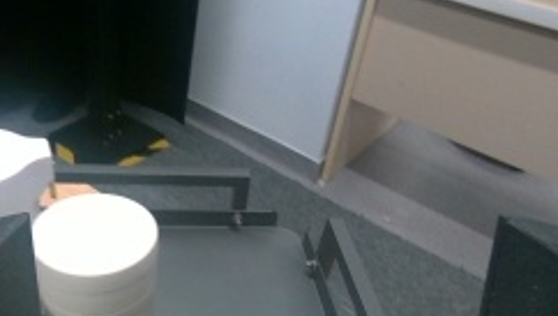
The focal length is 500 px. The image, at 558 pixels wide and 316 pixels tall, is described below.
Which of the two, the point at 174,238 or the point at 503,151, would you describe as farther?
the point at 503,151

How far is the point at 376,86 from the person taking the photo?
166.4 cm

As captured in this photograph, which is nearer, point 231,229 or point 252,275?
point 252,275

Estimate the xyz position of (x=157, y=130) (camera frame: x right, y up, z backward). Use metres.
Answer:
(-0.499, 0.114, -2.033)

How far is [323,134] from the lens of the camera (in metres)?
1.828

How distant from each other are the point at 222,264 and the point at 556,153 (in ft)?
4.244

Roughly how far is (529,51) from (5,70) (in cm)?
164.1

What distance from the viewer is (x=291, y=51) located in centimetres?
176.7

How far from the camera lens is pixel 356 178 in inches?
78.37

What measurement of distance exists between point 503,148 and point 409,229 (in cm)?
41.9

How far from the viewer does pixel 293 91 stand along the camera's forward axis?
1.824 metres

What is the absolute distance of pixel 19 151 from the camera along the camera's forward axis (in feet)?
0.893

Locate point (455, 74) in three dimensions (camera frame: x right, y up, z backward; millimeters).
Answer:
(488, 229, -1513)

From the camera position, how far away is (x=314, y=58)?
1728mm

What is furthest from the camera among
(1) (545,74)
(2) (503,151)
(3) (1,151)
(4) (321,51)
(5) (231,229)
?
(4) (321,51)

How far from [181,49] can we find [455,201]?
1187mm

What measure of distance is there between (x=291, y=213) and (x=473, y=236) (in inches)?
24.69

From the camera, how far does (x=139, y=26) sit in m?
1.880

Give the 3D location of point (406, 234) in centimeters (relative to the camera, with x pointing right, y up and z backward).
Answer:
(42.9, -26.2, -176.1)

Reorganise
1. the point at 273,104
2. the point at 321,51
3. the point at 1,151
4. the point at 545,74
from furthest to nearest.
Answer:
1. the point at 273,104
2. the point at 321,51
3. the point at 545,74
4. the point at 1,151

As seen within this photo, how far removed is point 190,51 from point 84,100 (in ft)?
1.660

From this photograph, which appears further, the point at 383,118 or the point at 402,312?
the point at 383,118

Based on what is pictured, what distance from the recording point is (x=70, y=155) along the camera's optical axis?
1.733 metres
